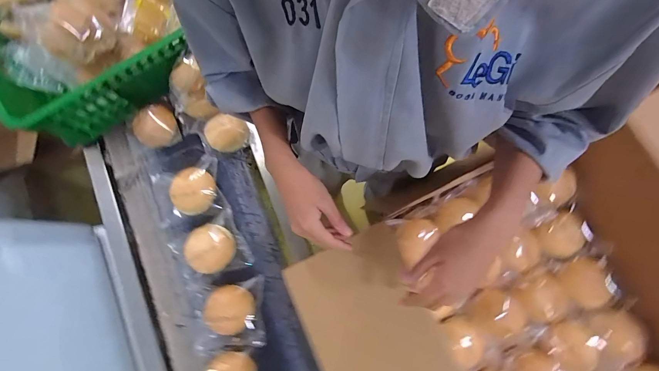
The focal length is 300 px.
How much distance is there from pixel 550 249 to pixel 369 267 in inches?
16.99

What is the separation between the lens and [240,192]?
2.234 feet

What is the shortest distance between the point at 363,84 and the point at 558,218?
0.612 meters

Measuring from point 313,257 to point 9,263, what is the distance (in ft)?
2.427

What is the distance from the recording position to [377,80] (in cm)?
20.9

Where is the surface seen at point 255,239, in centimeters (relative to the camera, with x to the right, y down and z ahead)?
(-16.6, 12.2, 66.8)

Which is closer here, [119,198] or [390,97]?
[390,97]

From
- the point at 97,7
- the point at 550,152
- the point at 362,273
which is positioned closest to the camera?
the point at 550,152

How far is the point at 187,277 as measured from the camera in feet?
2.129

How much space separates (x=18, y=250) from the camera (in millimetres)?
683

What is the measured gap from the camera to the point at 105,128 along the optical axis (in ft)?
2.302

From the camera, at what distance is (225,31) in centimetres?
29.4

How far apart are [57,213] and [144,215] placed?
850 mm

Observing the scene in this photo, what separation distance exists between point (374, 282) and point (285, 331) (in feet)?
1.009

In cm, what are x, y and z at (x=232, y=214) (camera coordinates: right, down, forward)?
(-21.1, 6.3, 65.0)

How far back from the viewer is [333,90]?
21.9 cm

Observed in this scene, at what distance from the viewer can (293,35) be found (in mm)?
263

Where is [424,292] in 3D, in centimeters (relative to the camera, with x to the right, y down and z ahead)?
(10.9, 12.4, 34.3)

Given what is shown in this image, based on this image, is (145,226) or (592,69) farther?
(145,226)

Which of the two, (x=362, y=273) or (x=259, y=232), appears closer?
(x=362, y=273)

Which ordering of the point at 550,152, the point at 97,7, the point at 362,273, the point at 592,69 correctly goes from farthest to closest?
the point at 97,7 > the point at 362,273 > the point at 550,152 > the point at 592,69

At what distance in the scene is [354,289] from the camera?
451 millimetres
